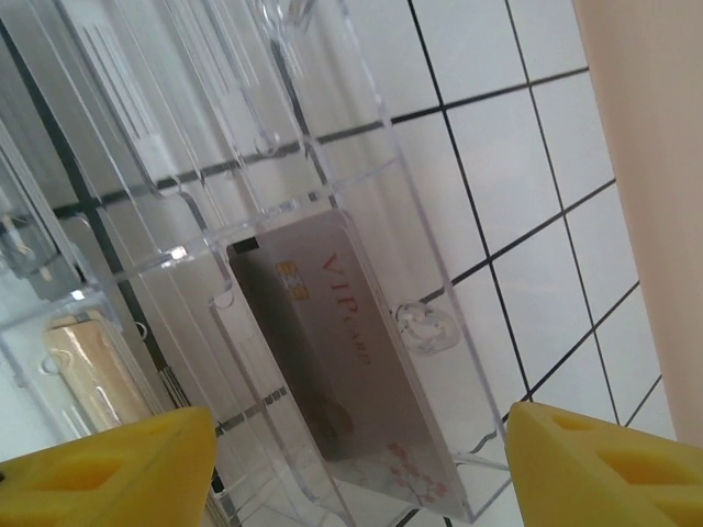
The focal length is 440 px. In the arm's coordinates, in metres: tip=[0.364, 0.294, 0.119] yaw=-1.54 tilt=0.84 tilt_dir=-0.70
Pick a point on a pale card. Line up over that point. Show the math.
Pale card: pixel (342, 351)
Going straight down, the gripper lands at: (210, 381)
Offset right in the image ≈ 0.010 m
Offset up in the image ≈ 0.015 m
Image right, in the arm's axes = (cos(yaw), sin(yaw)) = (cos(-1.54), sin(-1.54)) = (0.031, -1.000)
Image up, in the arm's axes = (-sin(yaw), cos(yaw)) = (1.000, 0.031)
Move = offset right × image right + offset up × image up = 0.010 × (0.031, -1.000) + 0.015 × (1.000, 0.031) = (0.015, -0.010) m
Target = tip + move = (0.364, 0.294) + (0.015, -0.010) = (0.379, 0.284) m
Distance to move = √(0.015² + (-0.010)²) = 0.018 m
Already lined up (within 0.02 m)? 0.018 < 0.02, so yes
